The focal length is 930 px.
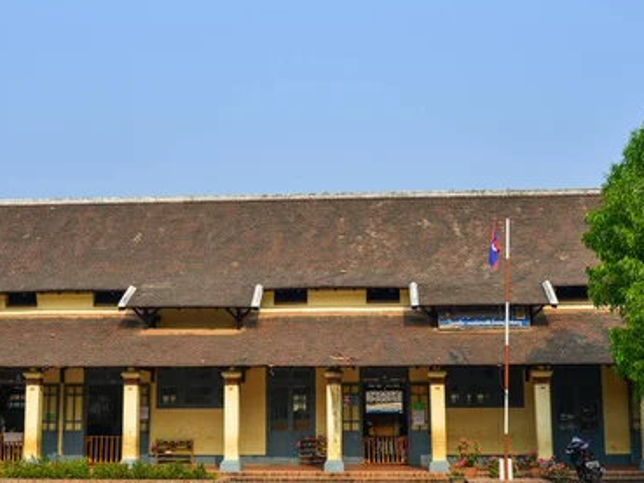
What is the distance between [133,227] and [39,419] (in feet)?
24.7

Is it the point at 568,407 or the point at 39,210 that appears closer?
the point at 568,407

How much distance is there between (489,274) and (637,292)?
8.92 m

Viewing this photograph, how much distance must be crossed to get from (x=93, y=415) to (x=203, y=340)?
13.2 feet

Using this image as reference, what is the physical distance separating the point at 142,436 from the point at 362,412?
6007 mm

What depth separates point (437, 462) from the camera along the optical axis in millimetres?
22621

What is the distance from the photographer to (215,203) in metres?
30.2

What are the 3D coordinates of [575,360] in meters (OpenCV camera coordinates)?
(6.10, 2.86, 22.37)

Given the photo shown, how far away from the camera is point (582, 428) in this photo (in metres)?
24.5

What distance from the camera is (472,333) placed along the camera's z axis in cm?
2428

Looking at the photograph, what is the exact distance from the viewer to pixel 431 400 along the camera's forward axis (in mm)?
23114

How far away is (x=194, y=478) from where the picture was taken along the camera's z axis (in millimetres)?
19750

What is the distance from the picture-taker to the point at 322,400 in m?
24.9

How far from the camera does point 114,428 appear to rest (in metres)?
25.4

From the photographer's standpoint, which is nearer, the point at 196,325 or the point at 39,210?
the point at 196,325

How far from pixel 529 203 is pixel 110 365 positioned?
1392 centimetres

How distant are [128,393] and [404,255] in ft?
28.8

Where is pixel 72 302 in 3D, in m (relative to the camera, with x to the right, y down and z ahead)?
(-7.10, 1.74, 26.22)

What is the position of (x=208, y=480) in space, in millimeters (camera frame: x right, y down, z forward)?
(-2440, 5141, 19800)

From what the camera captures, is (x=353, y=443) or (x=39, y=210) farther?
(x=39, y=210)

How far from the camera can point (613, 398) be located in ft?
80.4
